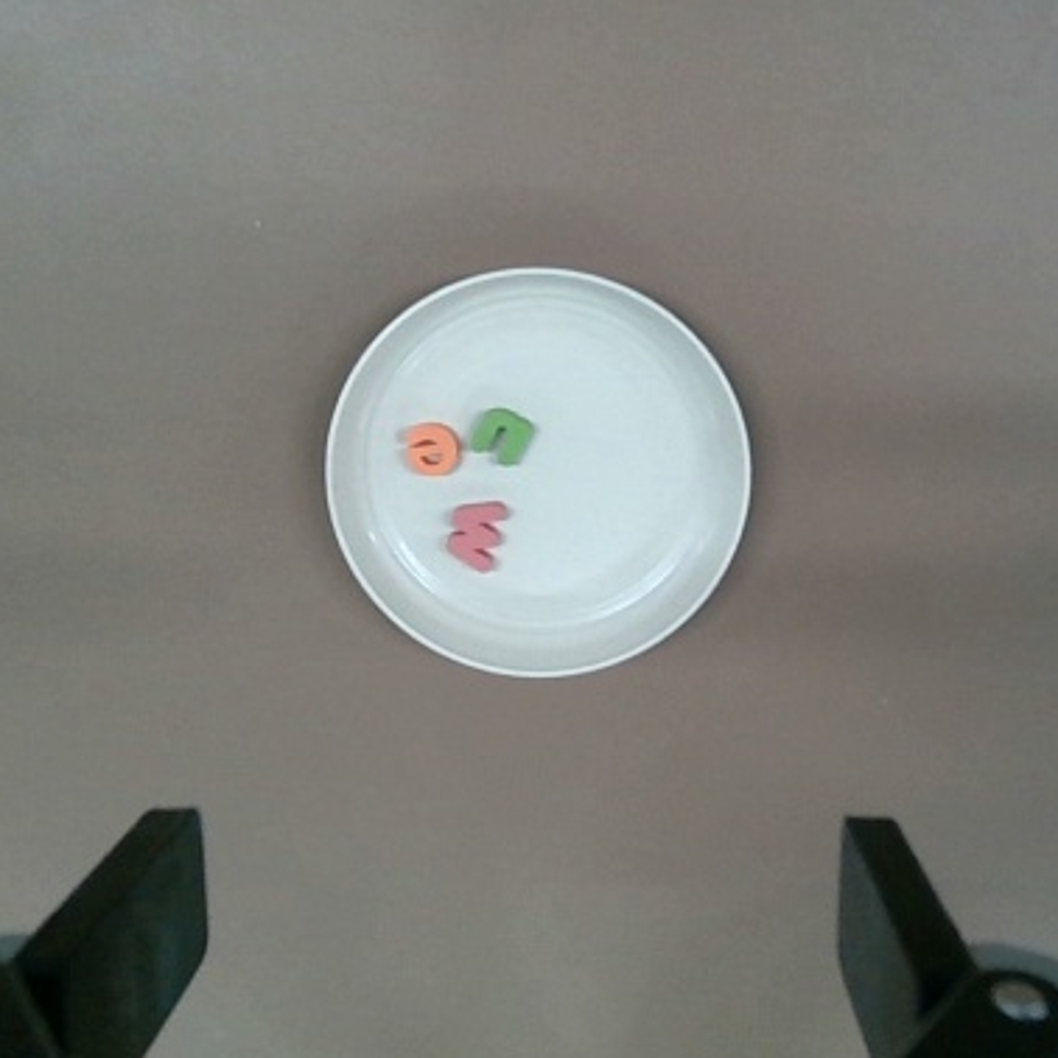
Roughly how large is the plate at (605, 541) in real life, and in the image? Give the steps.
True size ≈ 19.8 cm
Edges: (326, 473), (748, 473)
Apparent size = 748 - 326 = 422 px
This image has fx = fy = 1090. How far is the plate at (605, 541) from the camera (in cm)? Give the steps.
Depth = focal length × true size / apparent size = 1090 × 19.8 / 422 = 51.1 cm
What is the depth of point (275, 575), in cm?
54.3
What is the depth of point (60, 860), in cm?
58.0
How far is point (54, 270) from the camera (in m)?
0.506
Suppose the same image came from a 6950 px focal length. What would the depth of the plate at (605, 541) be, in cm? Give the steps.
Depth = focal length × true size / apparent size = 6950 × 19.8 / 422 = 326.1 cm
